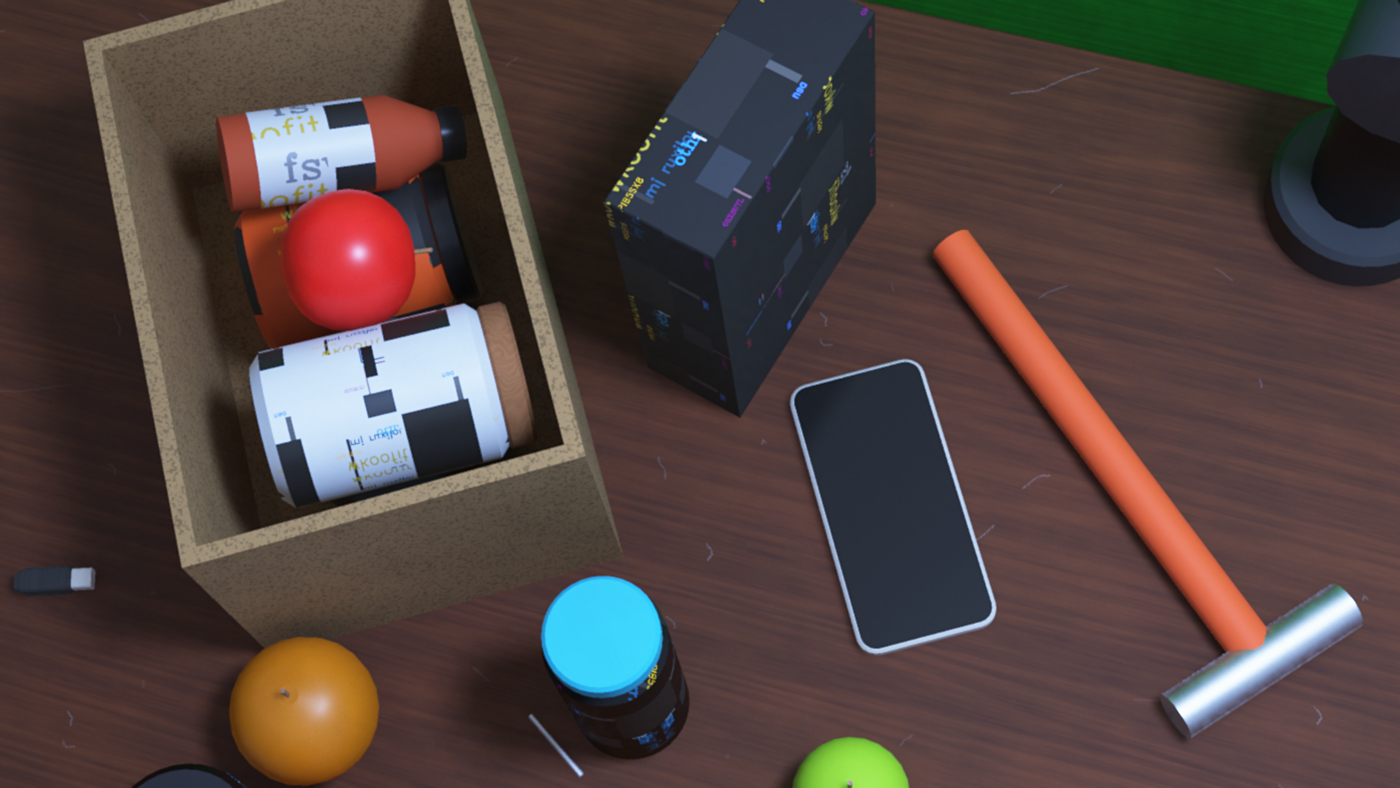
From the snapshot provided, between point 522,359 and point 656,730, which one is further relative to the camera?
point 522,359

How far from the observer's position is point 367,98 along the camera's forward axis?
3.953 feet

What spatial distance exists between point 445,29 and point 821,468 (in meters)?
0.32

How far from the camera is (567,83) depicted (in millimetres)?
1343

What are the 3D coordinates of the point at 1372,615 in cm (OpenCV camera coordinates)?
(35.8, 11.8, 119.2)

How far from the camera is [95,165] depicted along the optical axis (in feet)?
4.42

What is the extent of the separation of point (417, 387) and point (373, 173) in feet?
0.49

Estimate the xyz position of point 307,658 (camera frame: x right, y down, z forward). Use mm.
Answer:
(-203, 137, 1159)

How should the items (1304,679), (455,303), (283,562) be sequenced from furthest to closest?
1. (455,303)
2. (1304,679)
3. (283,562)

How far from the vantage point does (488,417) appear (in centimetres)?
111.3

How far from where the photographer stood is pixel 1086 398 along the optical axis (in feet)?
4.01

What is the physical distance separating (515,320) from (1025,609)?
33.2 centimetres

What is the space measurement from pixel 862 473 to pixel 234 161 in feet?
1.24

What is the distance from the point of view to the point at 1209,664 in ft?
3.84

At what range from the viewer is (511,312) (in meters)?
1.29

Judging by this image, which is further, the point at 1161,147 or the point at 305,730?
the point at 1161,147

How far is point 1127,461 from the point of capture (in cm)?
120.6

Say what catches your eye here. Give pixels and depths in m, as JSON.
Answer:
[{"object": "plug", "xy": [53, 580], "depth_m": 1.242}, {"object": "box", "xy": [749, 192], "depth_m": 1.066}]
